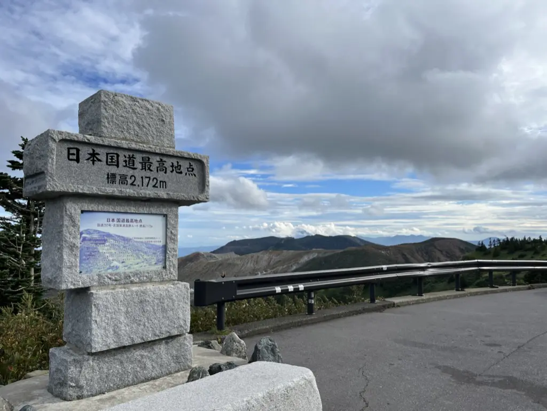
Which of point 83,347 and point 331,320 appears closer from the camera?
point 83,347

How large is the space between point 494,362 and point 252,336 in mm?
3639

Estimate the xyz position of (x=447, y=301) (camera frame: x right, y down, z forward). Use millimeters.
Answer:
(4434, 2452, 10602)

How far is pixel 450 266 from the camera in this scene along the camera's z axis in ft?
38.8

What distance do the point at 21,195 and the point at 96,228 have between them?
41.7ft

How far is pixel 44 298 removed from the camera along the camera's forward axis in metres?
12.7

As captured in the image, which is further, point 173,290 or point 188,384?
point 173,290

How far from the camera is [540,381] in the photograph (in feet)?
15.4

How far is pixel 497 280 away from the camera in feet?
57.2

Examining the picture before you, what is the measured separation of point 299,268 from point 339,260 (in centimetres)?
575

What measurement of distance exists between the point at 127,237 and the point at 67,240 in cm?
64

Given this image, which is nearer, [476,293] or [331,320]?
[331,320]

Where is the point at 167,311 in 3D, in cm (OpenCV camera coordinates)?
(-119, 120, 470)

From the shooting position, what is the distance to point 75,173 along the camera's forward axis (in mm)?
4102

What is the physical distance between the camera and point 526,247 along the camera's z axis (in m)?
23.0

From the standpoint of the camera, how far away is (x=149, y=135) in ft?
15.7

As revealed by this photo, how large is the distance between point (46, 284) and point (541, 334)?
7.44m

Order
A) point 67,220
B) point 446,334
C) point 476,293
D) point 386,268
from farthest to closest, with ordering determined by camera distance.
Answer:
point 476,293 > point 386,268 > point 446,334 > point 67,220

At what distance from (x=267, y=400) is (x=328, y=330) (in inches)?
178

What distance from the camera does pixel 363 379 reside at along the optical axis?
4750 millimetres

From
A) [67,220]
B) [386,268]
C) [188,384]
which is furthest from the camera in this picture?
[386,268]

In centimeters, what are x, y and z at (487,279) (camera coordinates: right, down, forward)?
(869, 302, 1689)

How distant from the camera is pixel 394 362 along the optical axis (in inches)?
212
